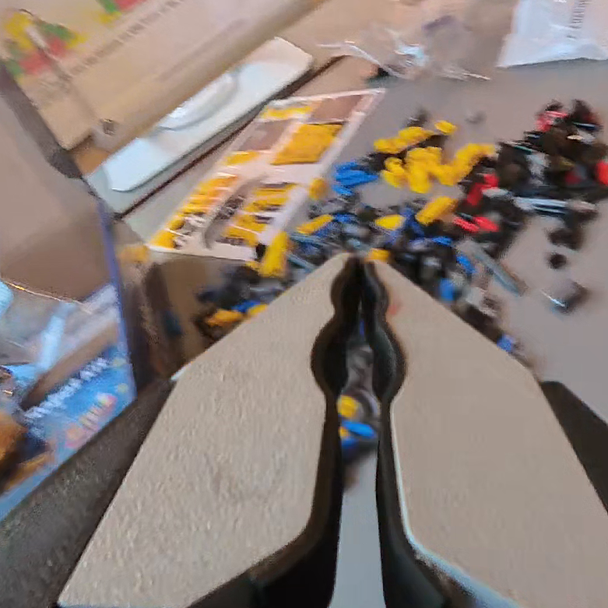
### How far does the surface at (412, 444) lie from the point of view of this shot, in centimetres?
About 8.3 centimetres.

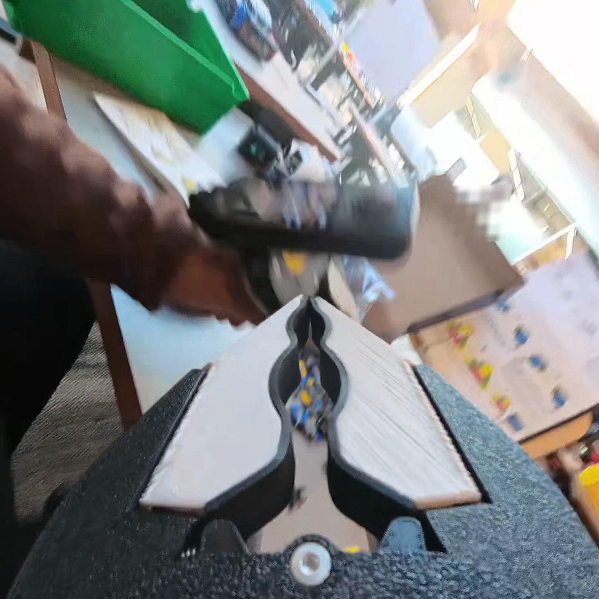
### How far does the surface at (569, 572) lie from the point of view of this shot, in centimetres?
About 4.9 centimetres.

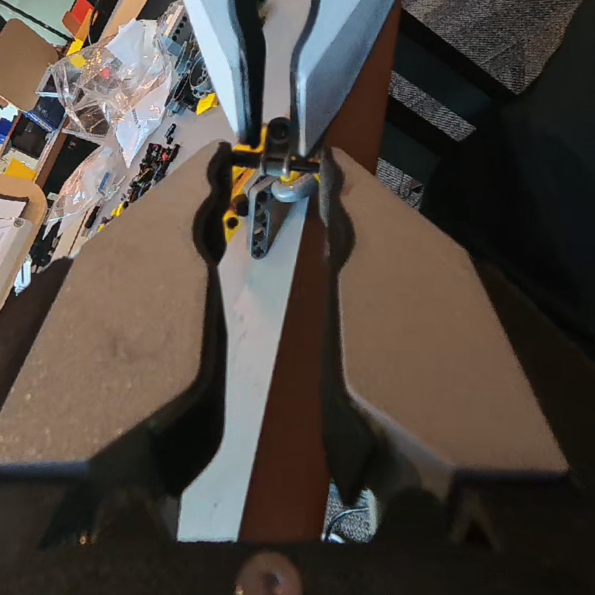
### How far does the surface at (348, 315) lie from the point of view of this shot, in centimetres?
About 8.6 centimetres.

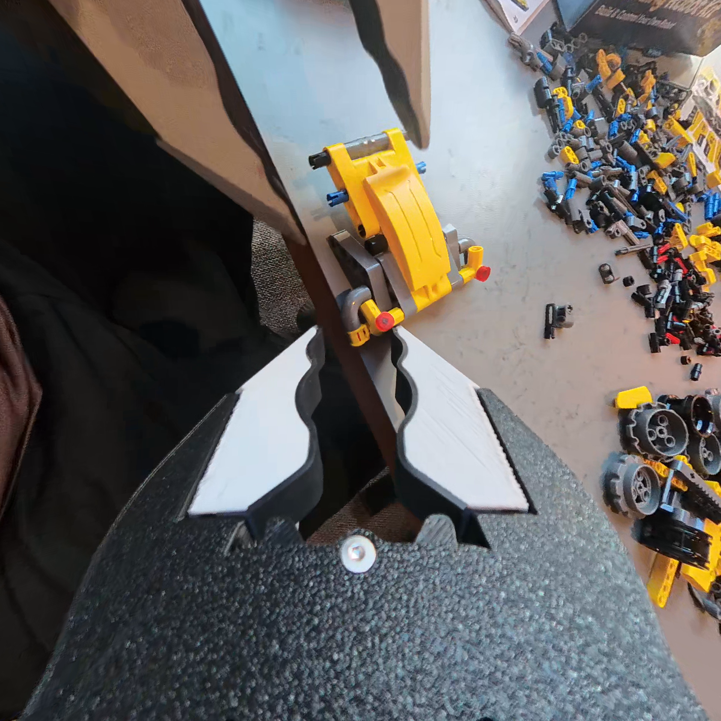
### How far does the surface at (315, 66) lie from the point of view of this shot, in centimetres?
About 15.4 centimetres.

